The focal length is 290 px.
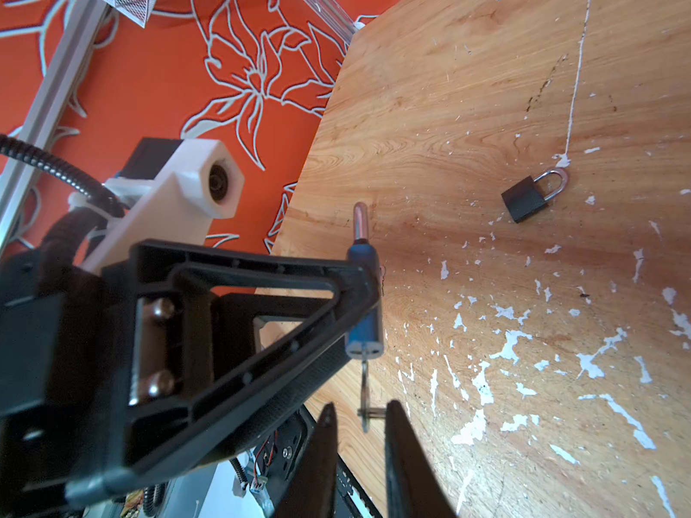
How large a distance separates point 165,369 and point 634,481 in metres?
0.250

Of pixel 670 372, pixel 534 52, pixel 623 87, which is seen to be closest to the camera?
pixel 670 372

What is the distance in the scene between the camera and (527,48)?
304 millimetres

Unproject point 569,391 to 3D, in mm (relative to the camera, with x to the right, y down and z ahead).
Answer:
(158, 87, 197)

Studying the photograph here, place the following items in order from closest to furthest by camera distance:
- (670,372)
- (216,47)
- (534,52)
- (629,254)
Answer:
1. (670,372)
2. (629,254)
3. (534,52)
4. (216,47)

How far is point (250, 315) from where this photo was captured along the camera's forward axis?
136 millimetres

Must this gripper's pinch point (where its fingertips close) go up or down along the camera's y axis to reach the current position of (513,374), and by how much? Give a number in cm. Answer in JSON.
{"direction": "down", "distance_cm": 3.9}

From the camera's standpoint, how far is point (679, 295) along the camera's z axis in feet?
0.550

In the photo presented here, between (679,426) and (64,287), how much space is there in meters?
0.288

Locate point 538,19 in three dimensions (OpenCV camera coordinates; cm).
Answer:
(21.5, -25.1, 30.4)

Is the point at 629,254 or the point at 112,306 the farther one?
the point at 629,254

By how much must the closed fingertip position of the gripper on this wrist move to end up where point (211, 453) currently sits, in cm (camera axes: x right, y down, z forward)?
(-4.8, 1.2, 0.4)

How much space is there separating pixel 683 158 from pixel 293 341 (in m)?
0.277

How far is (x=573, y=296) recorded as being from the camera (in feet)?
0.689

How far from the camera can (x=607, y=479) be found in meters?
0.172

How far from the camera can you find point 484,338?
0.253 meters

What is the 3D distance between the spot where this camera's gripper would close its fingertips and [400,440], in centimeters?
2.3

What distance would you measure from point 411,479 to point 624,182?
26.0cm

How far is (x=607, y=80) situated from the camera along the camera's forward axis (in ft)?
0.761

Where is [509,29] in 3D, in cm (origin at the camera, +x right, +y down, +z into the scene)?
(19.9, -26.1, 33.3)

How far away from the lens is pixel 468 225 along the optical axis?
0.981 feet

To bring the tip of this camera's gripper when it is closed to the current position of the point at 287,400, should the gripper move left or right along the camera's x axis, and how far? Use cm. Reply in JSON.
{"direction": "left", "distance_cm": 2.6}

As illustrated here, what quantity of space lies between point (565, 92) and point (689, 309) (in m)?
0.199

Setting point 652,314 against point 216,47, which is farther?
point 216,47

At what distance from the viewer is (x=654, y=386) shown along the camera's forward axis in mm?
166

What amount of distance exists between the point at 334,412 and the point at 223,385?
32 mm
